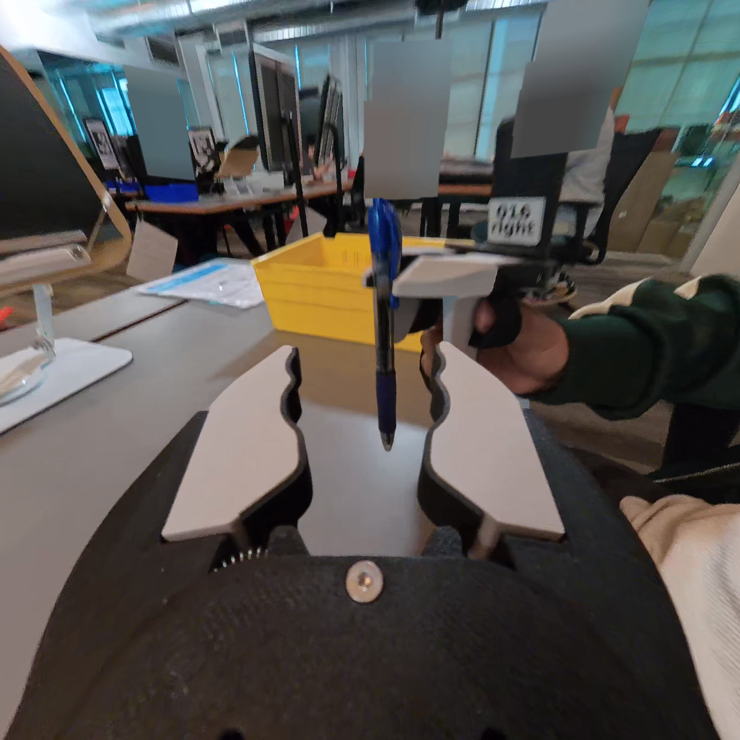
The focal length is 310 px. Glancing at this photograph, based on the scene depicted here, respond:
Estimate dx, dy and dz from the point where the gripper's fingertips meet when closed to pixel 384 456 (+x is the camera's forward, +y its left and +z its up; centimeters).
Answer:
(12.7, -1.4, -8.5)

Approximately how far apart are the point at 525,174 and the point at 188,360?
16.29 inches

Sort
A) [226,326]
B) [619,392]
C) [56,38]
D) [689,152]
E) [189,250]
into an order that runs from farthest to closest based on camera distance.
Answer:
[56,38], [689,152], [189,250], [226,326], [619,392]

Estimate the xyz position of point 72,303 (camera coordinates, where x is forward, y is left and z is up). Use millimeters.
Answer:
(2551, 2446, 549)

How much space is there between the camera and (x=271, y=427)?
0.278 feet

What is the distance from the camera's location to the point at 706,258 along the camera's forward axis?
2.771 m

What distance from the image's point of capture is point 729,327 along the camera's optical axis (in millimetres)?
243

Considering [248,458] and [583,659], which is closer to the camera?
[583,659]

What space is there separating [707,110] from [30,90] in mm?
6609

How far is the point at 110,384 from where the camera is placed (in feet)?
1.197

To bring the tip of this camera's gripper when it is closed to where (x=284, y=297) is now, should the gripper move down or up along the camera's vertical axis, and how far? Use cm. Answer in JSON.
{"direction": "up", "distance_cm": 9.2}

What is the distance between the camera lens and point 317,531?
0.710 ft

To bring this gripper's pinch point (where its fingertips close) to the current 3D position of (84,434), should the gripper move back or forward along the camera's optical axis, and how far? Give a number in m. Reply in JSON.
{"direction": "forward", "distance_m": 0.154}

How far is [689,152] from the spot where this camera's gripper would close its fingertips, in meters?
5.497

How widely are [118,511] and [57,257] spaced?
1.199 ft

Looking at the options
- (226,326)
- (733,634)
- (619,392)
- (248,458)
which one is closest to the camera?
(248,458)

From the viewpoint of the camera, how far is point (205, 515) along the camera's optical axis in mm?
64

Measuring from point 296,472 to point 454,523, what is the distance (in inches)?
1.47

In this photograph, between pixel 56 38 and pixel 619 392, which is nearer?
pixel 619 392

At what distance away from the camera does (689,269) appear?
299.2 centimetres

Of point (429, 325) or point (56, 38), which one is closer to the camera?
point (429, 325)

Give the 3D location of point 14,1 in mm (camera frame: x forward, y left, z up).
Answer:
(4355, 4993, 5171)

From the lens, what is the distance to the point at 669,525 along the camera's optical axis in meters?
0.228

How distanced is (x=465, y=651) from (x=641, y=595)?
0.033m

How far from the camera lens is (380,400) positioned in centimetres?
17.0

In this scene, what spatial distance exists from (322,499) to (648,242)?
4.783m

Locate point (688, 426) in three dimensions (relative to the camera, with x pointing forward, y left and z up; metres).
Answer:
(0.330, -0.339, -0.060)
